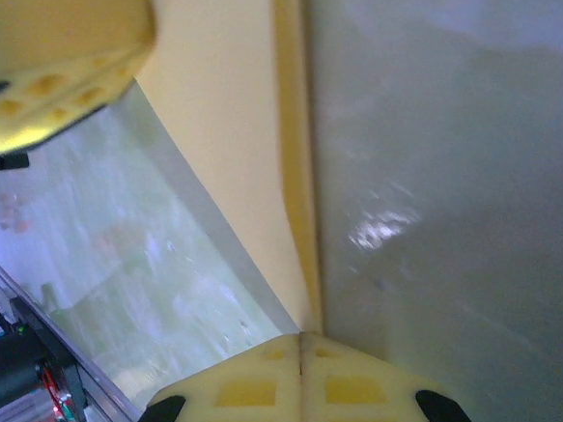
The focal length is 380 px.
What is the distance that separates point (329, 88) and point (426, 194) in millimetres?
26

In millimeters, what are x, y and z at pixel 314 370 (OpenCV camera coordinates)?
(6, 30, 72)

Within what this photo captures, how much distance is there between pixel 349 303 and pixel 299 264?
1.4 cm

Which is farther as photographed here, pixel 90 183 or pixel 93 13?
pixel 90 183

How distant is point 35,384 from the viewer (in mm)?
365

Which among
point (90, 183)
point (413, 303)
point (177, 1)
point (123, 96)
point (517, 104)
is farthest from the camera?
point (90, 183)

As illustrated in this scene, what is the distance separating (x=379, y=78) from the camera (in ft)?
0.202

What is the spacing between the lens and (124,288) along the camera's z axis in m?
0.181

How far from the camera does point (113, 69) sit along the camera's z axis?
0.327ft

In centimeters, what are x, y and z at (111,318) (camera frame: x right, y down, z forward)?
(-9.3, 5.9, 20.9)

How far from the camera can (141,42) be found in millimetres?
97

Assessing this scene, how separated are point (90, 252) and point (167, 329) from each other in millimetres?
75

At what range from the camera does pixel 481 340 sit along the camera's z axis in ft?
0.203

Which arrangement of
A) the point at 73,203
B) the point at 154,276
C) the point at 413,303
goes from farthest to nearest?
the point at 73,203 > the point at 154,276 > the point at 413,303

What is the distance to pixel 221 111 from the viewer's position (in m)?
0.092

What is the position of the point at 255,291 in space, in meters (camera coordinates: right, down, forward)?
(-0.007, 0.022, 0.104)

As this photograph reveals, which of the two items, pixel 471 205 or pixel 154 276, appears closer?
pixel 471 205

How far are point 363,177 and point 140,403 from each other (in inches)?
8.36

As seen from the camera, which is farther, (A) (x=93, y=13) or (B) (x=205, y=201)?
(B) (x=205, y=201)

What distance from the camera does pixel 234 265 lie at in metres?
0.108

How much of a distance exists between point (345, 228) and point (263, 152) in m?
0.026

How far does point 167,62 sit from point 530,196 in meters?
0.091

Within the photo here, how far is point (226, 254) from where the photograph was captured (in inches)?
4.30
